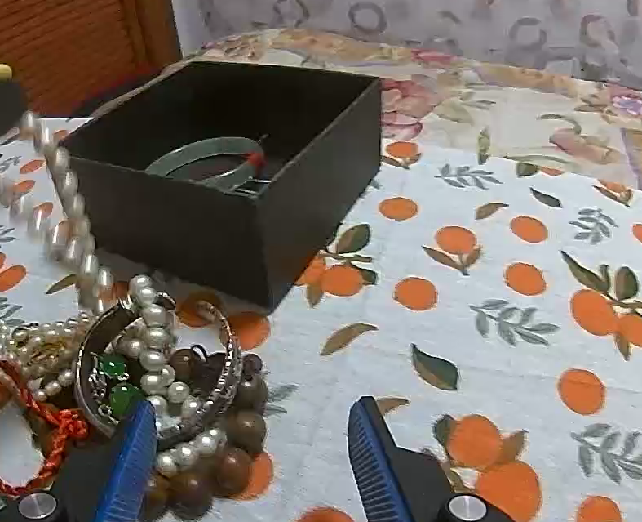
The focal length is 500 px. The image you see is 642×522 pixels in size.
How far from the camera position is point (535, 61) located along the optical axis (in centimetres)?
179.4

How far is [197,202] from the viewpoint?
186 mm

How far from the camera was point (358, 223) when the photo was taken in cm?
25.2

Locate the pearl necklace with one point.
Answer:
(68, 199)

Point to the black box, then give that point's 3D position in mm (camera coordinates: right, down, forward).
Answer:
(231, 175), at (-46, -45, 257)

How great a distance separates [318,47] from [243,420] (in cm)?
130.5

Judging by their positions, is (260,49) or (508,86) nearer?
(508,86)

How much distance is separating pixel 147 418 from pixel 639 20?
2.138 m

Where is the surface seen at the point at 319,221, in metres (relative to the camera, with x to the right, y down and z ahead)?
(-0.001, -0.017, 0.225)

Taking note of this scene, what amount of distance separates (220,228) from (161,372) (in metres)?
0.059

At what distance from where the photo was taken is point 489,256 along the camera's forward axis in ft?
0.757

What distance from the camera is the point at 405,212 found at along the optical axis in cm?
25.8

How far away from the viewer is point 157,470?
0.460 ft

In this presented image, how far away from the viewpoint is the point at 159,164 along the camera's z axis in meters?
0.290

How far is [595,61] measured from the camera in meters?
1.686

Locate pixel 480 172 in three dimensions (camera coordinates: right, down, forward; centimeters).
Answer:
(9.6, -5.2, 28.7)

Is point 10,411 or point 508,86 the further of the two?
point 508,86

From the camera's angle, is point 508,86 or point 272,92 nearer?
point 272,92
